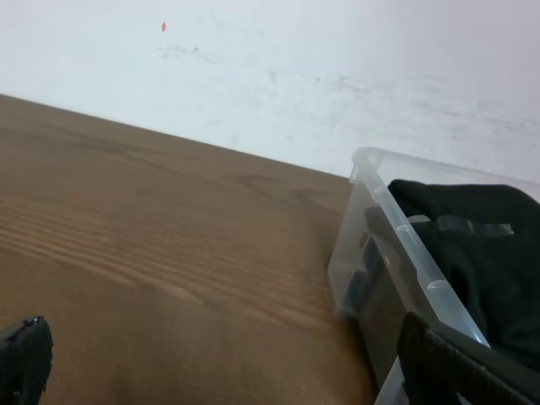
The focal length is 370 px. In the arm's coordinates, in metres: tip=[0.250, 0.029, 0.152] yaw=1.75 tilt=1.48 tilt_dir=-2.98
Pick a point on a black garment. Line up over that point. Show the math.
Black garment: at (496, 259)
Where the gripper would land: below the image
Gap right in the image: about 0.164 m
Gap up in the image: about 0.094 m
Image right, in the arm's axes = (cos(yaw), sin(yaw)) = (cos(1.75), sin(1.75)) = (-0.178, 0.984)
Image up, in the arm's axes = (-sin(yaw), cos(yaw)) = (-0.984, -0.178)
Move = gap right * image right + gap up * image up = 0.164 * (-0.178, 0.984) + 0.094 * (-0.984, -0.178) = (-0.122, 0.145) m
Target = tip + move = (0.250, 0.029) + (-0.122, 0.145) = (0.128, 0.174) m
Distance to move = sqrt((-0.122)^2 + 0.145^2) = 0.189 m
Lined up before moving (within 0.02 m)? 0.189 >= 0.02, so no
